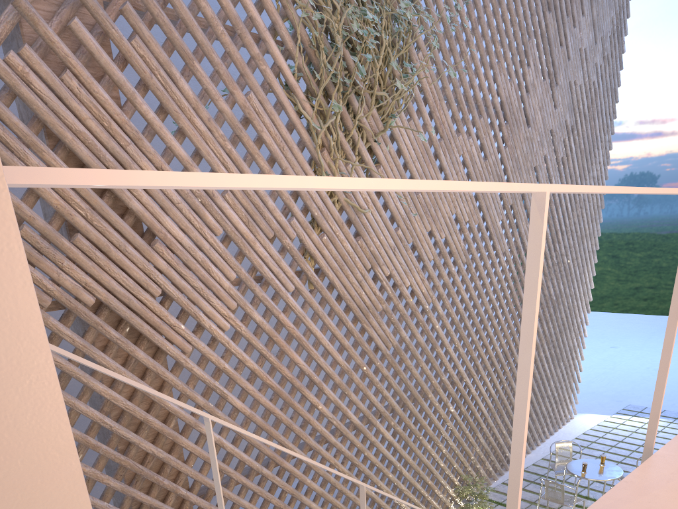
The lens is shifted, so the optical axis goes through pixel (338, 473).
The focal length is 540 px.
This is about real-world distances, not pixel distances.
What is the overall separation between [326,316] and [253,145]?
0.70 metres

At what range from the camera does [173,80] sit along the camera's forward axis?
162cm

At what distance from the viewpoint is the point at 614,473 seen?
3.54 m

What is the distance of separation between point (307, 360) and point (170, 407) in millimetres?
762

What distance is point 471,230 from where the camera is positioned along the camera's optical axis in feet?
10.4

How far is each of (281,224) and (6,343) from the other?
2064 millimetres

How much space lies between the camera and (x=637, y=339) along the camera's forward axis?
897cm

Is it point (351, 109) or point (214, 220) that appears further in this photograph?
point (351, 109)

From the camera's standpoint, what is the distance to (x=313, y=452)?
260 cm

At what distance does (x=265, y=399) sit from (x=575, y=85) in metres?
3.52

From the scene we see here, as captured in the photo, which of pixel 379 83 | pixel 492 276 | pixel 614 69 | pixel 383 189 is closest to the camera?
pixel 383 189

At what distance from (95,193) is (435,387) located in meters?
2.14

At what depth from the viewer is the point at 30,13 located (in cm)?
130

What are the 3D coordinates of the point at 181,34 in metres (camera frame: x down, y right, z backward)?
(-1.33, -0.48, -1.65)

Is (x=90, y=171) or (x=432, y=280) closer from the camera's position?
(x=90, y=171)

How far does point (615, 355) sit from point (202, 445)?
765cm

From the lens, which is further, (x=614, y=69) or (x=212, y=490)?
(x=614, y=69)

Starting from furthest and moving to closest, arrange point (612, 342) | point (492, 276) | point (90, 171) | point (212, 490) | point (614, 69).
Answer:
point (612, 342), point (614, 69), point (492, 276), point (212, 490), point (90, 171)

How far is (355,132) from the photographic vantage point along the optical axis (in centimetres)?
224

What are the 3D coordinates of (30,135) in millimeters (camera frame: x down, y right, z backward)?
(-843, -769, -1359)

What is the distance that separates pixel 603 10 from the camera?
387 cm

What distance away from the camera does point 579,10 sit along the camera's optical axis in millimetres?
3575

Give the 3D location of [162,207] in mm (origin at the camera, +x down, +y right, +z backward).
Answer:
(-821, -545, -1684)
